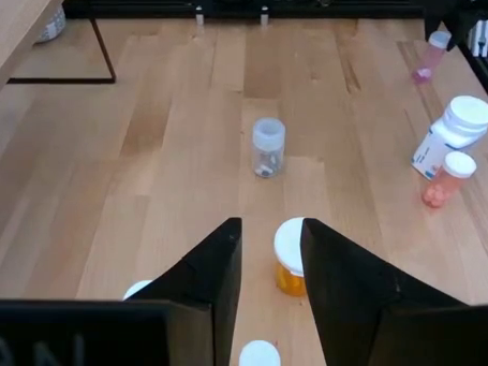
Q1. From the camera's view, does the small orange bottle near 458,167 add to the count of things on the gripper's right side?
[1] no
[2] yes
A1. [2]

Q2. If this image were split down the middle into two tiles, which tile would hold the larger white bottle near 458,129, left or right?
[1] right
[2] left
A2. [1]

